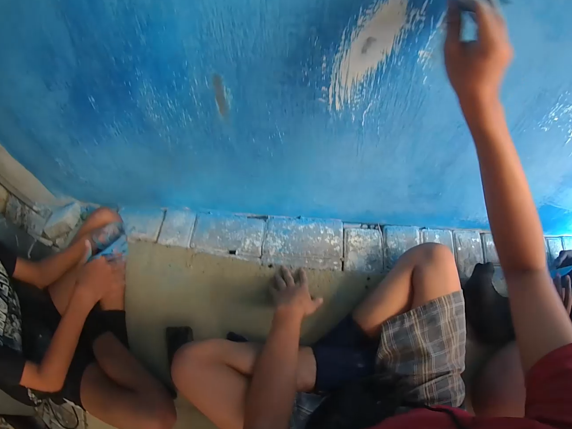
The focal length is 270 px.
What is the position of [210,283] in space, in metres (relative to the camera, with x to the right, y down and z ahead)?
(-0.195, 0.174, 0.664)

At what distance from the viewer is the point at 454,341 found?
1.383 ft

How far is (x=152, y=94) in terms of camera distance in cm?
41.0

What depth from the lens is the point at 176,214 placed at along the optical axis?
2.590ft

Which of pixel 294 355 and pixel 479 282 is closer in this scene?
pixel 294 355

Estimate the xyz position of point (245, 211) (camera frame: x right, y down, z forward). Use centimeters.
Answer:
(-11.5, -0.8, 77.3)

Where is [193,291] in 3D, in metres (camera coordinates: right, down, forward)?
(-0.241, 0.197, 0.655)

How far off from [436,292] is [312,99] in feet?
1.44

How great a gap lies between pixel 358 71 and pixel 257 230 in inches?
20.16

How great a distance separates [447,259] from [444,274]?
0.04 m

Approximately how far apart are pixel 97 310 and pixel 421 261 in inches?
34.00

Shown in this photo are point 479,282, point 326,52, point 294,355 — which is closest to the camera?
point 326,52

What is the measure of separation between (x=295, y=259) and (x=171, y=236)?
374 millimetres

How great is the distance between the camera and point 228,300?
643 millimetres

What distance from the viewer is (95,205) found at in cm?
85.5

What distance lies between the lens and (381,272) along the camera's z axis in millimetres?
663

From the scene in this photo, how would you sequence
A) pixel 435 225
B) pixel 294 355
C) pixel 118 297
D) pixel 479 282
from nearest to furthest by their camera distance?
pixel 294 355
pixel 479 282
pixel 118 297
pixel 435 225

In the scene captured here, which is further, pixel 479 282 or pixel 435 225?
pixel 435 225

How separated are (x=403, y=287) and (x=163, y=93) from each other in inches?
23.83

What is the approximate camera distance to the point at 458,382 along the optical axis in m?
0.39

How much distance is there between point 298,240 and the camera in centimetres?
72.2

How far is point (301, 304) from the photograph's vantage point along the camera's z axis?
506mm

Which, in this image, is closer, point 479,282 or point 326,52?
point 326,52
